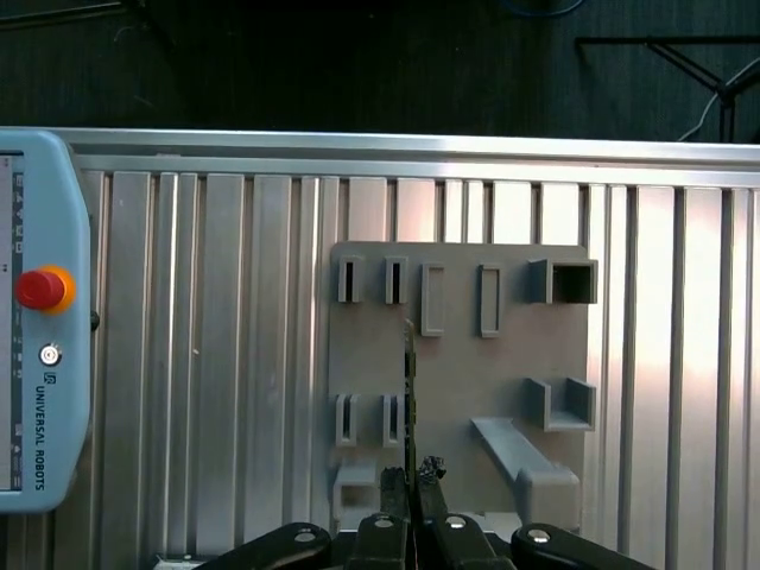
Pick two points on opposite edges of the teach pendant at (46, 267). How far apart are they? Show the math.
Real span ≈ 28.9 cm
Endpoints: (46, 132), (46, 511)
Span in the image = 511 - 132 = 379 px
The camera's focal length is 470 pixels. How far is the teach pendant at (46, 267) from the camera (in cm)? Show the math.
Depth = focal length * real span / span in the image = 470 * 28.9 / 379 = 35.8 cm
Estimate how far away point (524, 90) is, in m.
1.17
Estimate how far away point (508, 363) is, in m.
0.38
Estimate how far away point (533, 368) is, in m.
0.38
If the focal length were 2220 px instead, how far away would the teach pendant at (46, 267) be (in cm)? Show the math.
Depth = focal length * real span / span in the image = 2220 * 28.9 / 379 = 169.3 cm
